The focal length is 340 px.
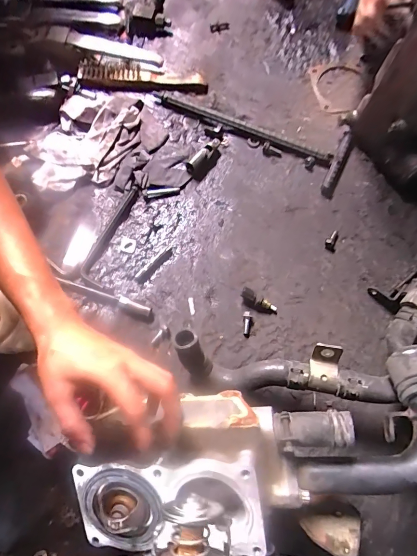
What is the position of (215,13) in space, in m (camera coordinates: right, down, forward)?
(0.009, -0.512, 0.742)

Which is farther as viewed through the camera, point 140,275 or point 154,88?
point 154,88

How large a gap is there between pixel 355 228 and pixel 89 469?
0.54m

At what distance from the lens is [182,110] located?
654mm

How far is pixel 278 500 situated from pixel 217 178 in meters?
0.49

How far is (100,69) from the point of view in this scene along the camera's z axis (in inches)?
25.84

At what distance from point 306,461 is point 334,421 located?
64 mm

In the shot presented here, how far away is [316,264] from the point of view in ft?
1.88

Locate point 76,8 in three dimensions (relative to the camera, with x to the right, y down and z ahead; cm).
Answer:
(-25.0, -49.8, 68.3)

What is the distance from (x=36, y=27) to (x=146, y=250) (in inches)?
18.21

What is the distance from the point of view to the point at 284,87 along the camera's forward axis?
719mm

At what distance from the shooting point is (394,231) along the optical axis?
2.042 ft

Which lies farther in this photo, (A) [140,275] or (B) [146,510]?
(A) [140,275]

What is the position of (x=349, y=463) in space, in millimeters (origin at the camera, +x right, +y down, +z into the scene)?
(150, 200, 364)

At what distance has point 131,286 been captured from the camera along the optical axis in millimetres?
529

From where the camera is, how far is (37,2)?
68.7cm

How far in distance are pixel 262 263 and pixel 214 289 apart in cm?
8.8

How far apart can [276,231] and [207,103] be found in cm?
27.6

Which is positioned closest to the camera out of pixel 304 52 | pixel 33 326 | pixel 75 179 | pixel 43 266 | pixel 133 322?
pixel 33 326

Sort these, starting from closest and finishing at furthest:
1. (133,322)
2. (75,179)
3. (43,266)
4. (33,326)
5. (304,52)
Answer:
1. (33,326)
2. (43,266)
3. (133,322)
4. (75,179)
5. (304,52)

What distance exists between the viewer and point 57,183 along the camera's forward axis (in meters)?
0.57

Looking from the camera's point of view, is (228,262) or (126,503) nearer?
(126,503)

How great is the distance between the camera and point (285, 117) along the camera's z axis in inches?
27.08
